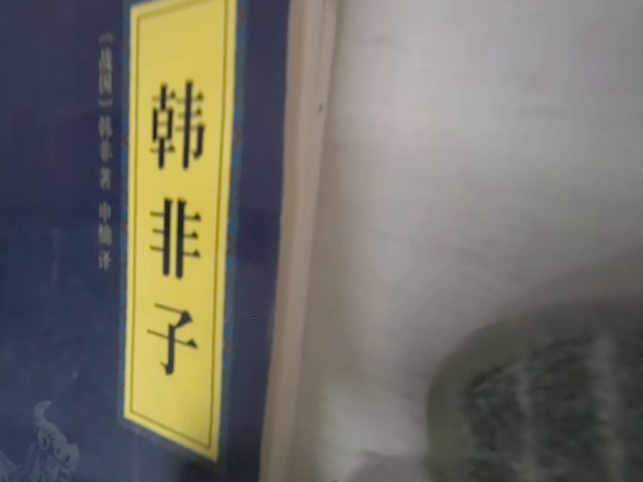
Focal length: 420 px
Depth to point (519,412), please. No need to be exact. 0.08 m
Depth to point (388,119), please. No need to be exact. 0.09 m
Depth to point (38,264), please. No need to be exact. 0.10 m
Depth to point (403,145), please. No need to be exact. 0.09 m
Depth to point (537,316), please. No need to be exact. 0.09 m
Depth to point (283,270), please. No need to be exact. 0.09 m
